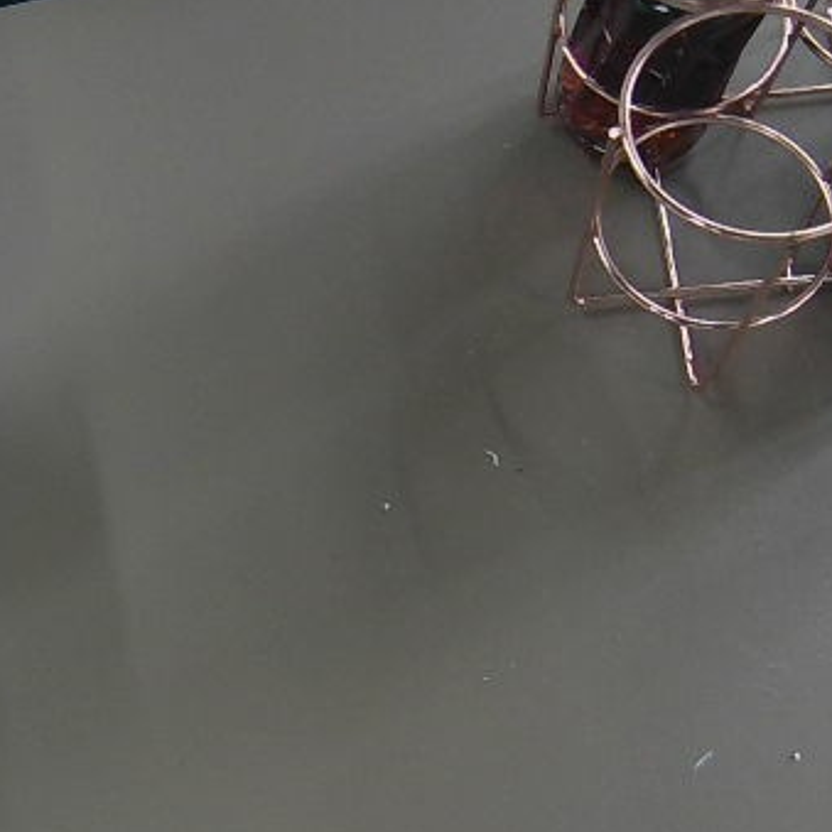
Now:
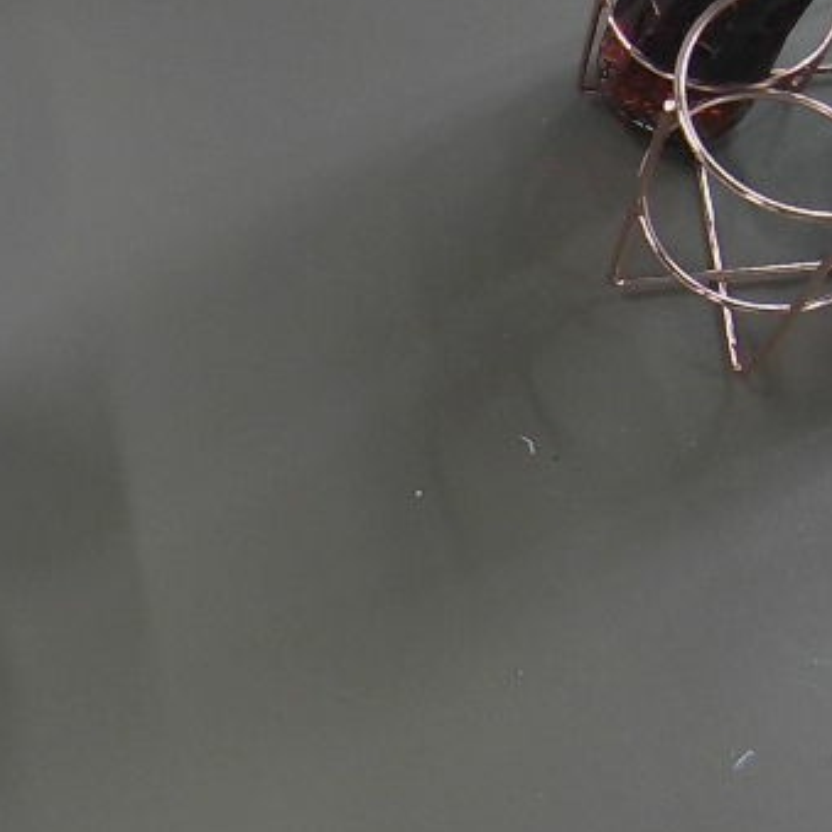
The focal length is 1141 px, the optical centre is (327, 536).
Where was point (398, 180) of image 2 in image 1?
[366, 204]
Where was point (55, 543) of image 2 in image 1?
[35, 558]
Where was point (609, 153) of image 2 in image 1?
[570, 176]
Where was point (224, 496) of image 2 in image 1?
[199, 511]
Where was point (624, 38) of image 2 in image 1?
[579, 67]
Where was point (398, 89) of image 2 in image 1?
[366, 116]
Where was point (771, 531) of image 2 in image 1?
[728, 539]
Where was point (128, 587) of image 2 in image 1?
[106, 600]
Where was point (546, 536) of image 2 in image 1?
[510, 546]
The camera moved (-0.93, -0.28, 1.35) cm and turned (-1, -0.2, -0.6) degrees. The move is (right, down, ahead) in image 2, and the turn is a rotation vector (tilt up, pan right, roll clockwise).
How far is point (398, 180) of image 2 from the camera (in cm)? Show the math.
In image 1: (366, 204)
Lens distortion: small
Without the rotation = (366, 204) rotated by (1, 0.2, 0.6) degrees = (374, 183)
Disparity in x = 374 - 398 = -24 px
Pixels from centre = 374 - 327 = 47 px
Depth = (focal length · move right - pixels from centre · move ahead) / disparity = (1141 · (-0.93) - 47 · 1.35) / (-24) = (-1061.13 - 63.45) / (-24) = -1124.58 / (-24) = 46.9 cm
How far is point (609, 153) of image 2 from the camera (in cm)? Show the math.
In image 1: (570, 176)
Lens distortion: small
Without the rotation = (570, 176) rotated by (1, 0.2, 0.6) degrees = (579, 156)
Disparity in x = 579 - 609 = -30 px
Pixels from centre = 579 - 327 = 252 px
Depth = (focal length · move right - pixels from centre · move ahead) / disparity = (1141 · (-0.93) - 252 · 1.35) / (-30) = (-1061.13 - 340.2) / (-30) = -1401.33 / (-30) = 46.7 cm
